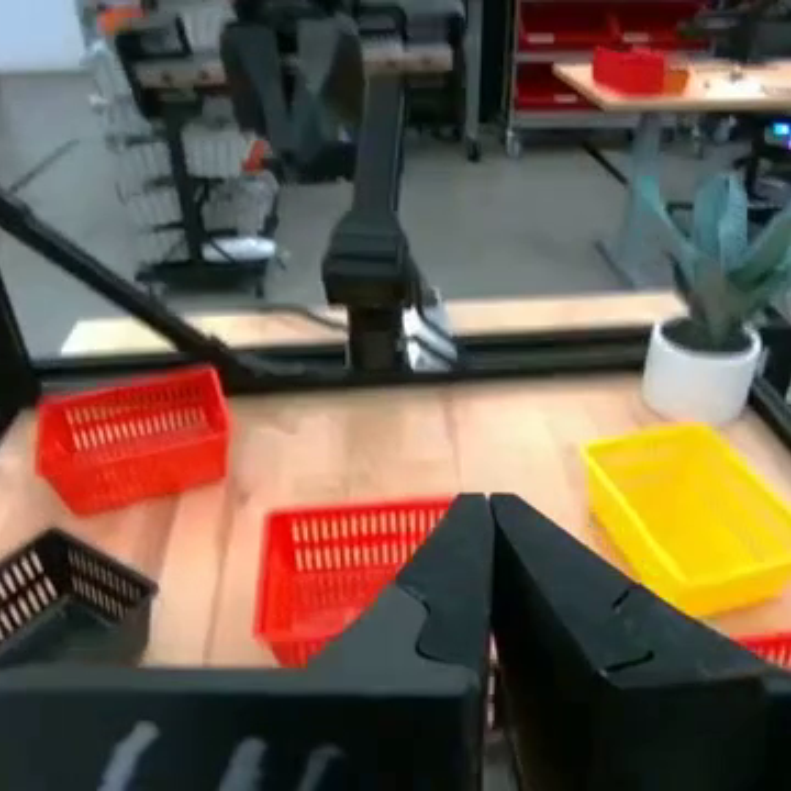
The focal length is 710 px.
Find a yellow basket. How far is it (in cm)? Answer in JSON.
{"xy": [712, 539], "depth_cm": 54.2}
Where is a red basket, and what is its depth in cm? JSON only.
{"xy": [337, 550], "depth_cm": 51.1}
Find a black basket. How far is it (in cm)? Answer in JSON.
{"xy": [53, 607], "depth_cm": 49.1}
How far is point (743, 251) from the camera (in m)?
0.60
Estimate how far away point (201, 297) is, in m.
2.59
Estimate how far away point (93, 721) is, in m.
0.04
